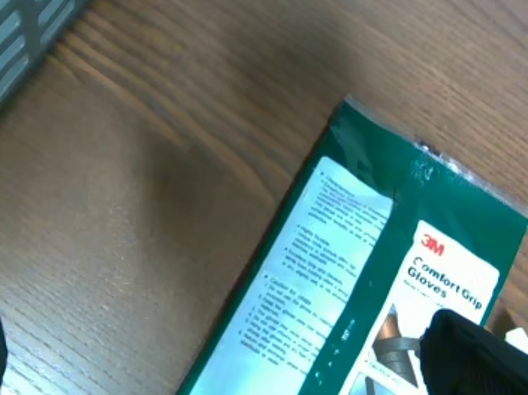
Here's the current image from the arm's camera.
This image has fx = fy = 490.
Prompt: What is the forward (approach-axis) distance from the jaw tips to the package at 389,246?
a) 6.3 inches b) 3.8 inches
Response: a

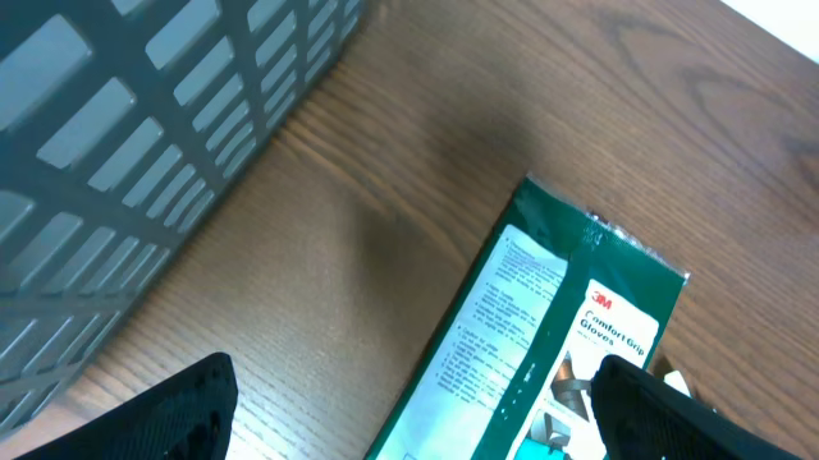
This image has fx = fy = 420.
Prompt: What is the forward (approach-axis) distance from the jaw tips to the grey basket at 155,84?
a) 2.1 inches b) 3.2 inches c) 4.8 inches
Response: a

